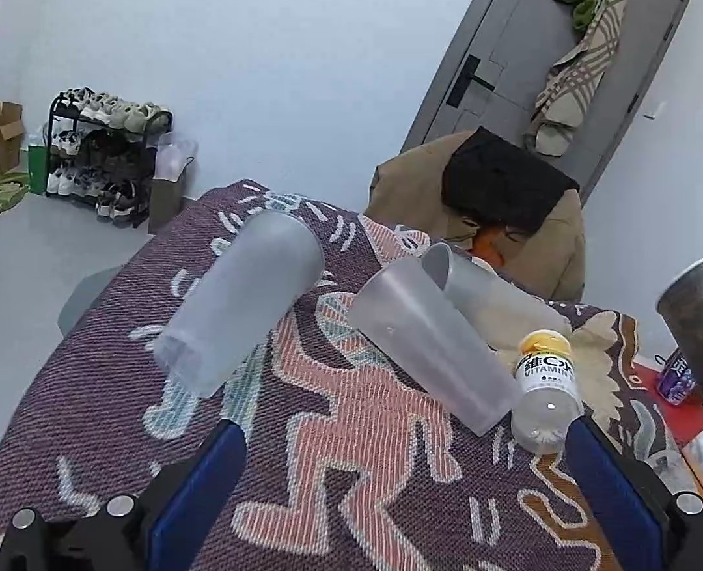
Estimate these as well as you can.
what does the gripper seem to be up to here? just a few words picking up or sorting cups
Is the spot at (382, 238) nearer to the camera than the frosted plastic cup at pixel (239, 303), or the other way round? The frosted plastic cup at pixel (239, 303), it seems.
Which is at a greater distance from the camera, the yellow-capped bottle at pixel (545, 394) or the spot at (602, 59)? I think the spot at (602, 59).
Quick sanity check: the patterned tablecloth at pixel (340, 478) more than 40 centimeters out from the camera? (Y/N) N
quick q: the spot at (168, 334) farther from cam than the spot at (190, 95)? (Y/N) N
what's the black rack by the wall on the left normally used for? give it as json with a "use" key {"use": "storing shoes"}
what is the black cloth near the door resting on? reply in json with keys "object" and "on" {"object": "black cloth", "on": "chair draped with a tan jacket or cloth"}
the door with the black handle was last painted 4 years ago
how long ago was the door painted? 4 years ago
